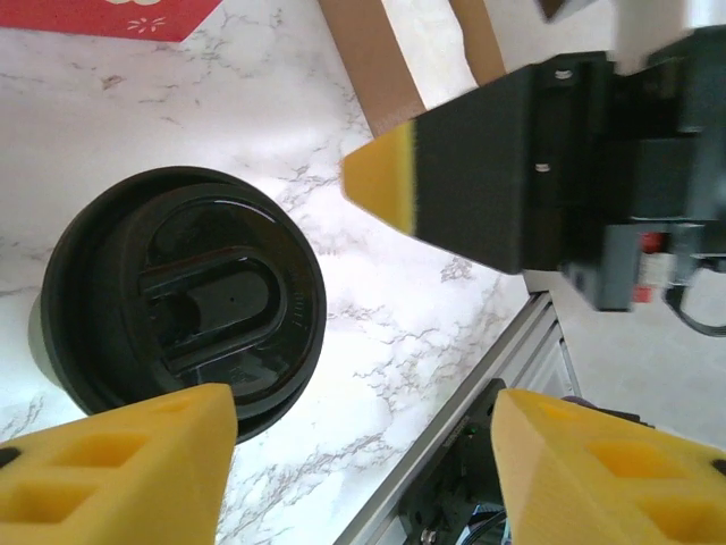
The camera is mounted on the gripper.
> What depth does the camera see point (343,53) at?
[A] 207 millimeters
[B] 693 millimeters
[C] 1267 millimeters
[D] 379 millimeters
[D] 379 millimeters
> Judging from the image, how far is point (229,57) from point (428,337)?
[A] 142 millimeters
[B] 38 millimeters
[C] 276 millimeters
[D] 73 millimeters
[C] 276 millimeters
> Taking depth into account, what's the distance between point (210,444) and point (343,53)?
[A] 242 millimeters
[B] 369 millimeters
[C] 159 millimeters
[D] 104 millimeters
[B] 369 millimeters
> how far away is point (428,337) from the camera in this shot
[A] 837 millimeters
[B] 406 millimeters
[B] 406 millimeters
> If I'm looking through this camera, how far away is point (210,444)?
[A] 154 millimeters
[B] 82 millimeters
[B] 82 millimeters
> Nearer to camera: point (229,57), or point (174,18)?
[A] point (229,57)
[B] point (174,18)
[B] point (174,18)
